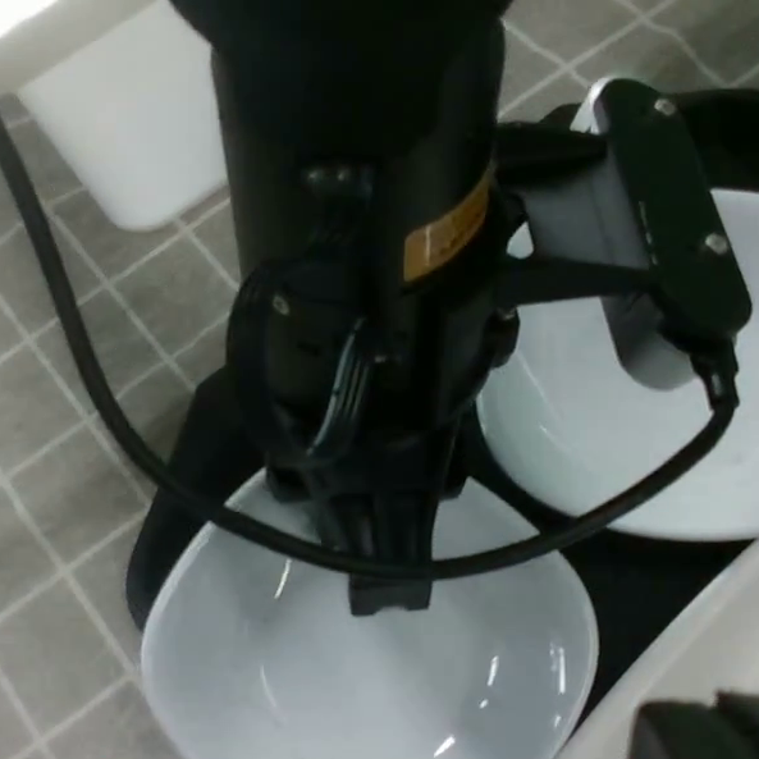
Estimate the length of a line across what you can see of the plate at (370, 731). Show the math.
Physical size ≈ 12.9 cm
Edges: (146, 695), (570, 729)
Size in pixels = √((570 − 146)² + (729 − 695)²) = 425 px
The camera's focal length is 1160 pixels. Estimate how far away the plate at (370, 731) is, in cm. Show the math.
Distance = focal length × physical size / size in pixels = 1160 × 12.9 / 425 = 35.2 cm
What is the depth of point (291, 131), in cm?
21.8
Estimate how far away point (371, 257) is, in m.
0.245
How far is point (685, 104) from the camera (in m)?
0.427
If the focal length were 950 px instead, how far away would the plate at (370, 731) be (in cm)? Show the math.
Distance = focal length × physical size / size in pixels = 950 × 12.9 / 425 = 28.8 cm
